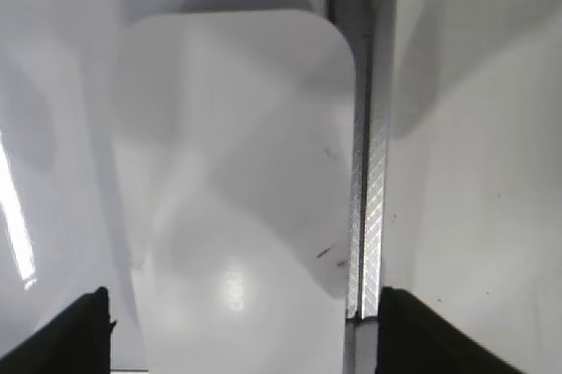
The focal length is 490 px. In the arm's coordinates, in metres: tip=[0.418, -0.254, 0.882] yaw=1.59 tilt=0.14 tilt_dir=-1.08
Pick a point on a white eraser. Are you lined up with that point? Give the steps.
White eraser: pixel (237, 219)
Going straight down, the gripper lands at: (246, 284)
Offset right in the picture ≈ -0.003 m
Offset up in the picture ≈ 0.019 m
Picture right, in the arm's axes = (cos(yaw), sin(yaw)) = (cos(1.59), sin(1.59)) = (-0.019, 1.000)
Picture up, in the arm's axes = (-sin(yaw), cos(yaw)) = (-1.000, -0.019)
Move = offset right · picture right + offset up · picture up = -0.003 · (-0.019, 1.000) + 0.019 · (-1.000, -0.019) = (-0.019, -0.003) m
Goal = tip + move = (0.418, -0.254) + (-0.019, -0.003) = (0.399, -0.257) m
Length of the move = √((-0.019)² + (-0.003)²) = 0.019 m
Lined up (within 0.02 m)? 0.019 < 0.02, so yes
